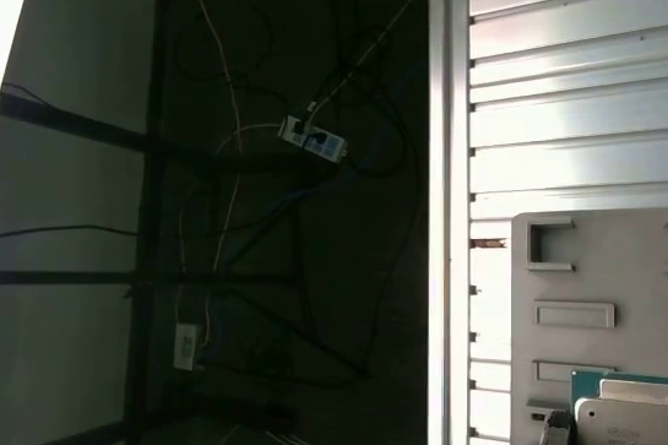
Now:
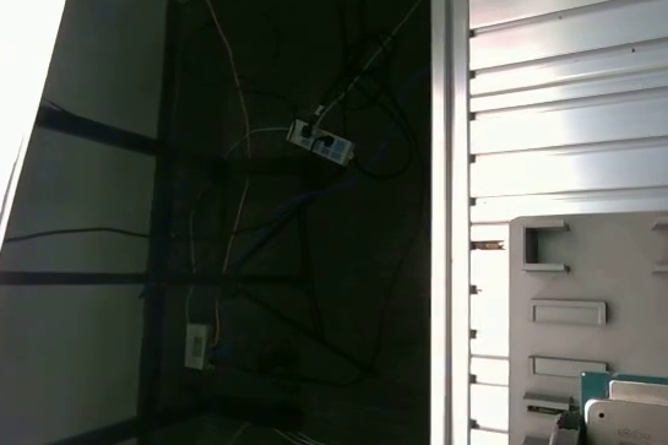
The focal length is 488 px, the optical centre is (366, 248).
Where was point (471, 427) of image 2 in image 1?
[470, 435]
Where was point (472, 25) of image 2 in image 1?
[472, 11]
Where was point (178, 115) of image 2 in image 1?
[167, 111]
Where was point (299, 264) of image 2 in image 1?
[291, 263]
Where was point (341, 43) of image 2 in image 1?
[334, 38]
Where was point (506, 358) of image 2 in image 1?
[508, 363]
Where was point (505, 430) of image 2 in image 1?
[507, 439]
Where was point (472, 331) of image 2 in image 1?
[472, 334]
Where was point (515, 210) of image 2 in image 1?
[518, 206]
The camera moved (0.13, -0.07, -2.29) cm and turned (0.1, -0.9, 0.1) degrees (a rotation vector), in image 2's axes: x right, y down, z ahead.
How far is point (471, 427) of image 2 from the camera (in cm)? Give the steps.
Match in image 1: (470, 435)
Lens distortion: small
Corrected for the turn = (470, 435) rotated by (-0.1, 0.9, -0.1) degrees = (478, 436)
Disparity in y = 436 - 427 = 9 px, too small to triangulate
Depth by eye ~ 40.3 cm
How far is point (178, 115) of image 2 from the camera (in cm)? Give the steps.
Match in image 1: (167, 111)
Lens distortion: small
Corrected for the turn = (167, 111) rotated by (-0.1, 0.9, -0.1) degrees = (176, 113)
Disparity in x = 176 - 178 = -2 px, too small to triangulate
Depth by eye ~ 160.3 cm
